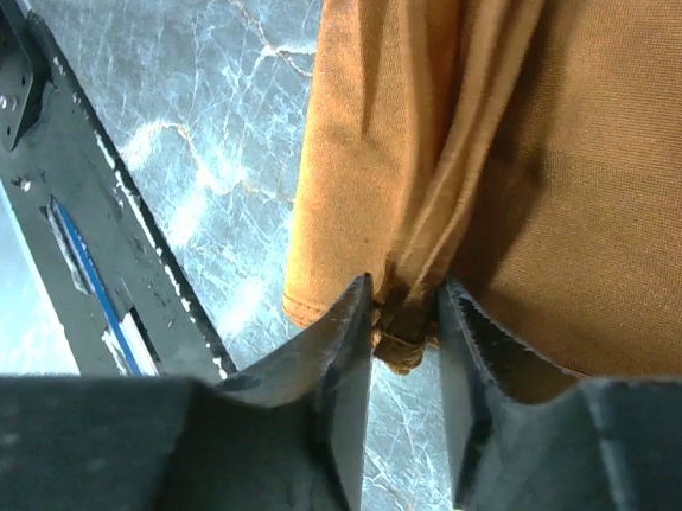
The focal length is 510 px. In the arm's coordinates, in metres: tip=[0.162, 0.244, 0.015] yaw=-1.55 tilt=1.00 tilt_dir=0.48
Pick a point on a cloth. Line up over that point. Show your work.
Cloth: at (611, 126)
Where the gripper would land: (405, 285)
Offset right in the image ≈ 0.056 m
Offset up in the image ≈ 0.043 m
Image right, in the arm's axes = (cos(yaw), sin(yaw)) = (cos(-1.55), sin(-1.55)) = (0.021, -1.000)
Image up, in the arm's axes = (-sin(yaw), cos(yaw)) = (1.000, 0.021)
Move = offset right · image right + offset up · image up = 0.056 · (0.021, -1.000) + 0.043 · (1.000, 0.021) = (0.044, -0.055) m
New position = tip + move = (0.162, 0.244) + (0.044, -0.055) = (0.206, 0.189) m
Length of the move = √(0.044² + (-0.055)²) = 0.070 m
Lined up to begin with (within 0.02 m)? 0.070 ≥ 0.02, so no
